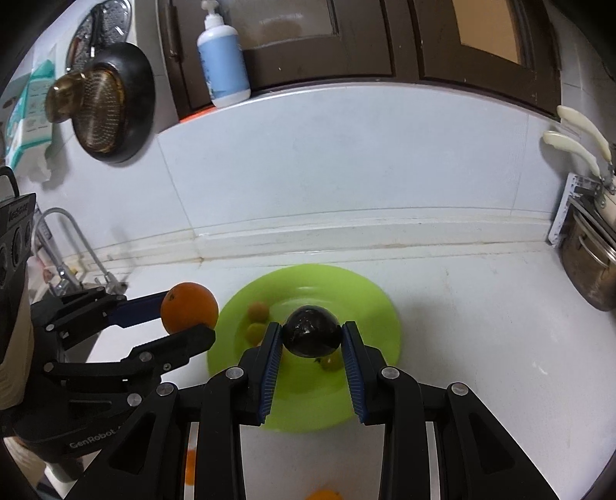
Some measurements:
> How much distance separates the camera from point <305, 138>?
~28 centimeters.
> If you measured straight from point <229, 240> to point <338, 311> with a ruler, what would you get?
~22 centimeters.
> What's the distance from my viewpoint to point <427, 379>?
~20 centimeters.
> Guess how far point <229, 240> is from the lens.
~38 centimeters.
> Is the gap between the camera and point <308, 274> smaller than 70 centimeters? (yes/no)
Yes.
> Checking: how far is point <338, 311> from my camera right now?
~28 centimeters.
